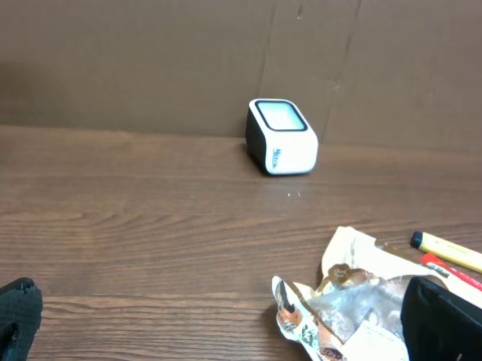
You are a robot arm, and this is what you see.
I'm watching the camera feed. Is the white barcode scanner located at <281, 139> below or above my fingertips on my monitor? above
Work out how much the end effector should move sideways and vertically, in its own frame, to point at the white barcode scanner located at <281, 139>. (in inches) right: 3.8 inches, down: 3.4 inches
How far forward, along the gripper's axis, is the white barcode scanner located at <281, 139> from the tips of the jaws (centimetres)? about 39.4 centimetres
